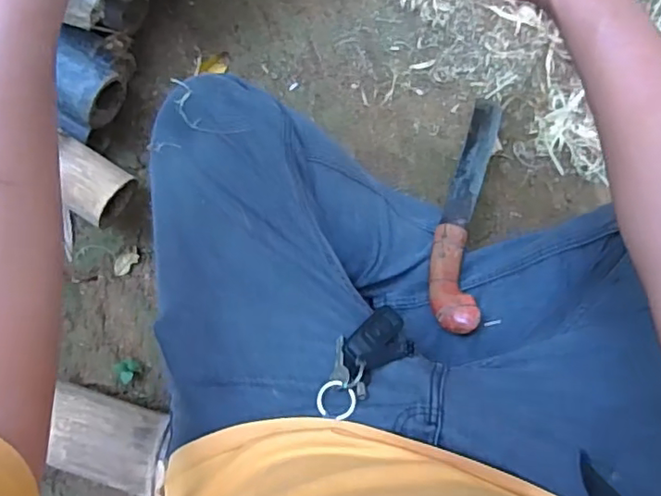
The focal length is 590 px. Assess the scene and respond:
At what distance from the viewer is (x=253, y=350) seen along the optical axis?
522 mm

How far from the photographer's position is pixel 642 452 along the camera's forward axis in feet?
1.54

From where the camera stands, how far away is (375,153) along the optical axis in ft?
2.64

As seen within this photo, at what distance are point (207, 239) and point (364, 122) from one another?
0.35m

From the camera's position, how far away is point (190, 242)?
54.9 cm

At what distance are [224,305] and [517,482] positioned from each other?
0.948 ft

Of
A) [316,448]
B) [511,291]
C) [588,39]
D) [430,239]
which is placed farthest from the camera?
[430,239]

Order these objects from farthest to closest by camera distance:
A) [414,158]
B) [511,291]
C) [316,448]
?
[414,158], [511,291], [316,448]

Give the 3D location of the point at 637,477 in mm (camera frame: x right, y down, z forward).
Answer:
(244, 183, 468)

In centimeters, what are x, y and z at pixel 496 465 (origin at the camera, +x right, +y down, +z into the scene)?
(13.4, 17.6, 47.7)

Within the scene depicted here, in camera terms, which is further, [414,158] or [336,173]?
[414,158]

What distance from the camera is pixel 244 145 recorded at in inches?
21.85

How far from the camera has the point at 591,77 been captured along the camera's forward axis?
1.302ft

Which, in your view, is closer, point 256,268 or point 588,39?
point 588,39

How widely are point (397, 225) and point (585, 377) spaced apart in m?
0.25

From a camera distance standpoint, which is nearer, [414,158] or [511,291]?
[511,291]

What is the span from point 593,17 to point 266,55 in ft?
1.66

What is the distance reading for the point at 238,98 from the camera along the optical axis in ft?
1.90

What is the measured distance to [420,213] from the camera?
0.70m

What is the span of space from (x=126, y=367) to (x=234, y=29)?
48.2 cm

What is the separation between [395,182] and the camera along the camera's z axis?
0.80 metres

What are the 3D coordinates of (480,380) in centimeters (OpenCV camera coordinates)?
(13.5, 11.9, 52.8)

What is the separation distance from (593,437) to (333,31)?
0.60 meters
